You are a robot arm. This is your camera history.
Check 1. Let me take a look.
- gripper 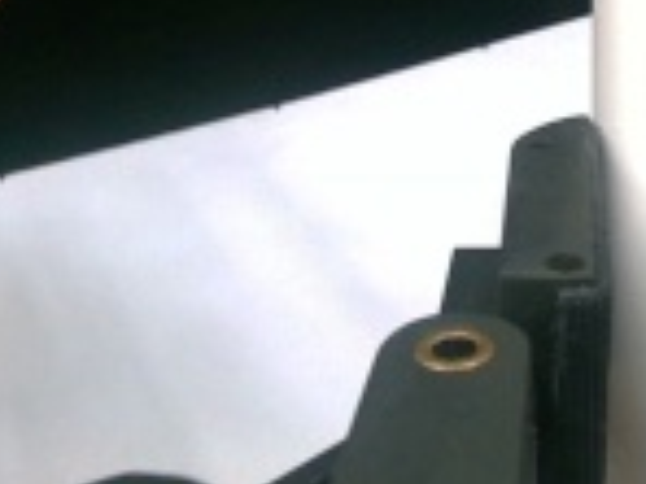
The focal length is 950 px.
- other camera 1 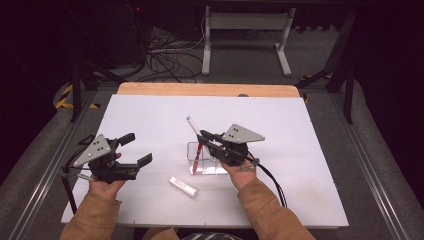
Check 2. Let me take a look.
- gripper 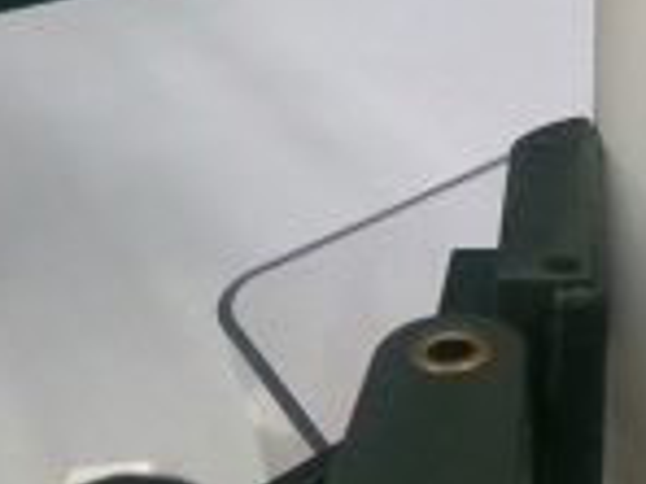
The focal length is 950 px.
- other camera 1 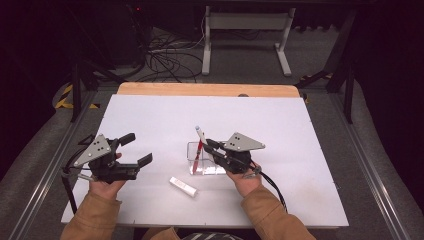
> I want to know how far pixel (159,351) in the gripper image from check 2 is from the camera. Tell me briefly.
28.7 cm, roughly.
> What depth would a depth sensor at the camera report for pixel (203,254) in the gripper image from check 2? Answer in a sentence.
Pixel (203,254) in the gripper image from check 2 sits about 31.7 cm away.
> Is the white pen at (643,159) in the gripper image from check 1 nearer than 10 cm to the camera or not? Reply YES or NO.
YES.
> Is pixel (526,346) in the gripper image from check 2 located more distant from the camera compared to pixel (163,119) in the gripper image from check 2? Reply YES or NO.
NO.
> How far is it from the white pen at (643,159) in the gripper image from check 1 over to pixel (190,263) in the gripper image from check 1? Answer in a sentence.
My estimate is 33.3 cm.
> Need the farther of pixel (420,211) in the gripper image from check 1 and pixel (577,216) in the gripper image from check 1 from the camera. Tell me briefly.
Pixel (420,211) in the gripper image from check 1, I'd say.
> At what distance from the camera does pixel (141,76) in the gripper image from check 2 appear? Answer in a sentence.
That's 41.4 cm.
